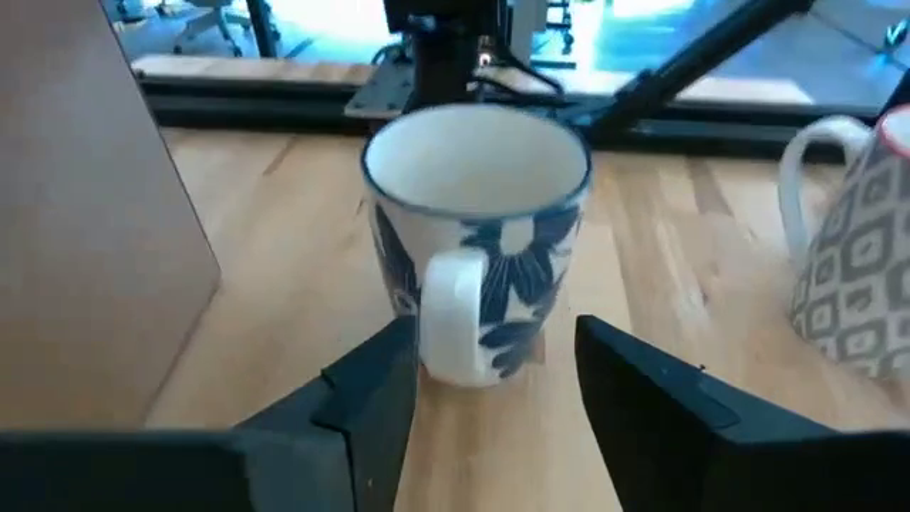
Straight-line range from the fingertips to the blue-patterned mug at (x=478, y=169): 11.4 cm.
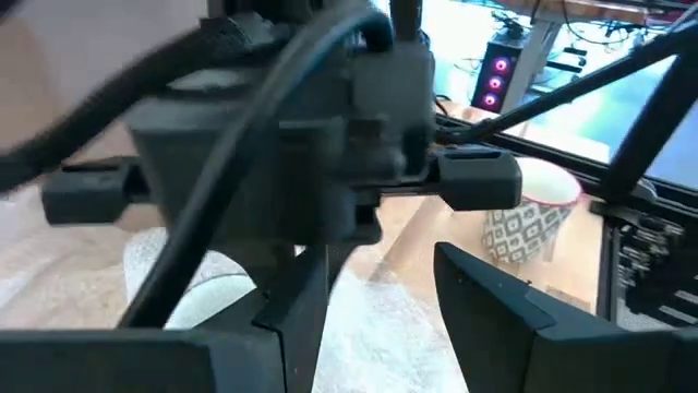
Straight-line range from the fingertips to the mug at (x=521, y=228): 32.0 cm.
